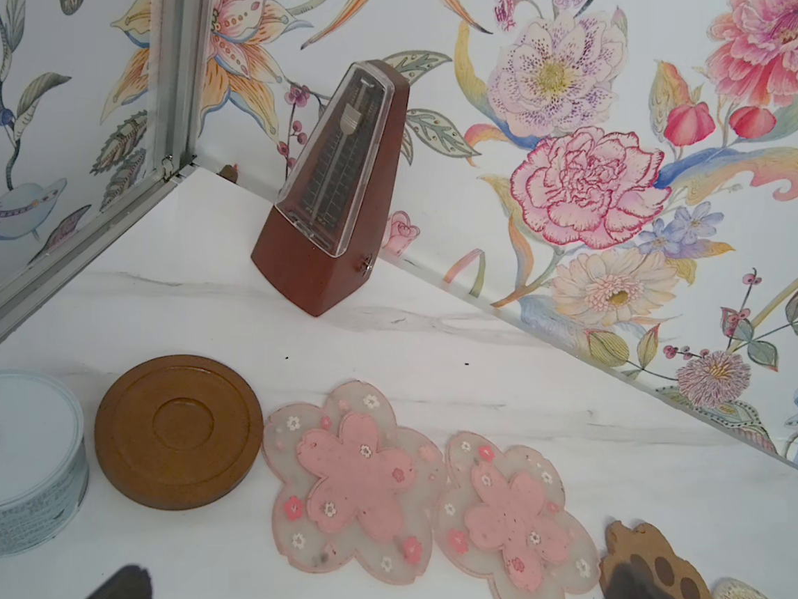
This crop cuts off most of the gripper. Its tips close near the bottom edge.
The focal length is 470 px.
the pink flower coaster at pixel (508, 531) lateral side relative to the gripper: right
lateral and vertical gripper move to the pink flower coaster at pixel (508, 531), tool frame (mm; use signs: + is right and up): [110, -225]
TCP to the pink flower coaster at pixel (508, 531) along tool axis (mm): 211
